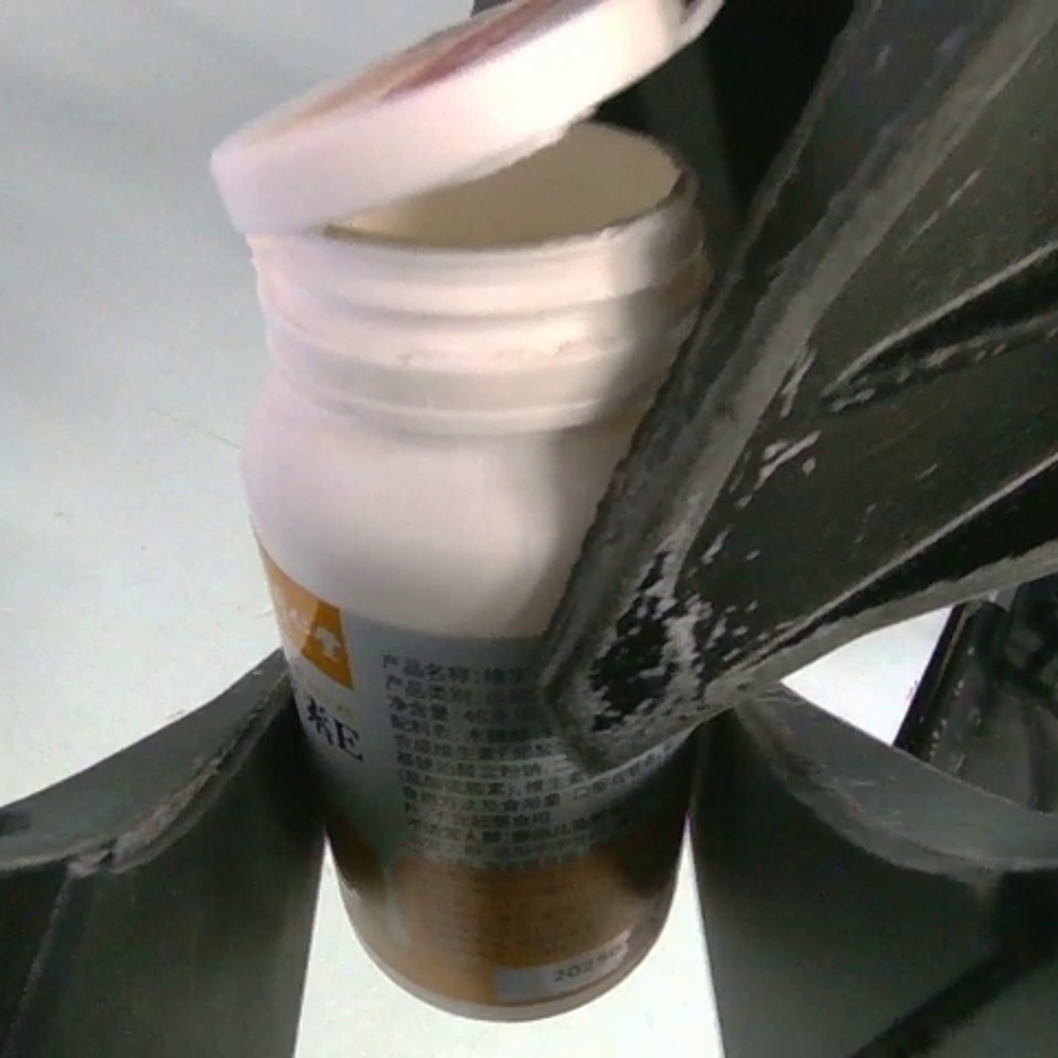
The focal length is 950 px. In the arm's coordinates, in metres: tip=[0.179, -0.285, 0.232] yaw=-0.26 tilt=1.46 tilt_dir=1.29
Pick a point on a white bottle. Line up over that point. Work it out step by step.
White bottle: pixel (437, 508)
Going straight down, the gripper lands at: (507, 651)
Error right in the image ≈ -0.014 m
Error up in the image ≈ -0.022 m (measured parallel to the ground, though from here the point appears above the landing spot)
Image right, in the arm's axes = (cos(yaw), sin(yaw)) = (cos(-0.26), sin(-0.26)) = (0.966, -0.257)
Image up, in the arm's axes = (-sin(yaw), cos(yaw)) = (0.257, 0.966)
Move = error right × image right + error up × image up = -0.014 × (0.966, -0.257) + (-0.022) × (0.257, 0.966) = (-0.019, -0.018) m
Target = tip + move = (0.179, -0.285) + (-0.019, -0.018) = (0.160, -0.303) m
Length of the move = √((-0.019)² + (-0.018)²) = 0.026 m
Already lined up (within 0.02 m)? 0.026 ≥ 0.02, so no
